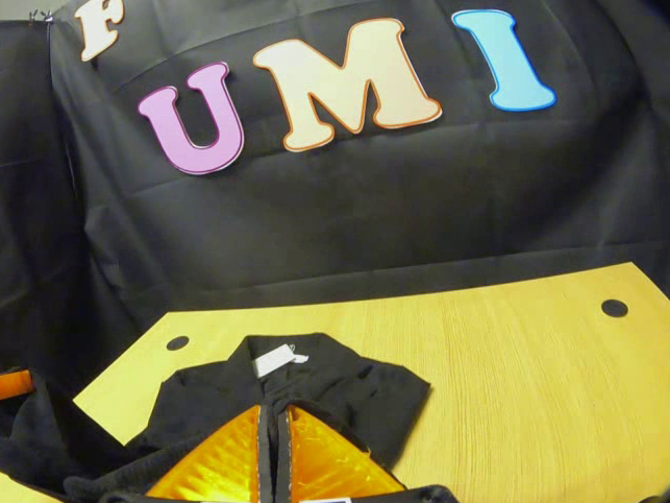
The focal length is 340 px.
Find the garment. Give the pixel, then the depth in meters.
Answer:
[364,393], 0.411 meters

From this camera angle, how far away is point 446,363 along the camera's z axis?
0.450 m

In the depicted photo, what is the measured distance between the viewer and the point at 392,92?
68.8 centimetres

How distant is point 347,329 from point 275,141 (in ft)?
1.695

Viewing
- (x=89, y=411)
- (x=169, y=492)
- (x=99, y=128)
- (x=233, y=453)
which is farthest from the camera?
(x=99, y=128)

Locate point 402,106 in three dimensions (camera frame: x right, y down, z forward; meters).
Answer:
(0.164, -0.363, 0.697)

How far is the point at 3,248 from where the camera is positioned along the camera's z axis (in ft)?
1.974

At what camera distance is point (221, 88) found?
2.442ft

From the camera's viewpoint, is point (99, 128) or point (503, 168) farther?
point (99, 128)

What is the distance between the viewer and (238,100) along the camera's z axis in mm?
753

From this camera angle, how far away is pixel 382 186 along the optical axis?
781 mm

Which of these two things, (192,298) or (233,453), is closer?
(233,453)

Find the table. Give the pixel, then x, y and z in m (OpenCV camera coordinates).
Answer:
[540,404], at (0.261, 0.190, 0.321)

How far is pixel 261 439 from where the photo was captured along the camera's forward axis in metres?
0.102

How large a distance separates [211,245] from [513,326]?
0.783m

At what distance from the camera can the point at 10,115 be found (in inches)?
23.79

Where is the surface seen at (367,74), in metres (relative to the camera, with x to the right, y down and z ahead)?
(0.094, -0.450, 0.682)

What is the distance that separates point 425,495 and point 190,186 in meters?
0.938

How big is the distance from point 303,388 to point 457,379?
216mm
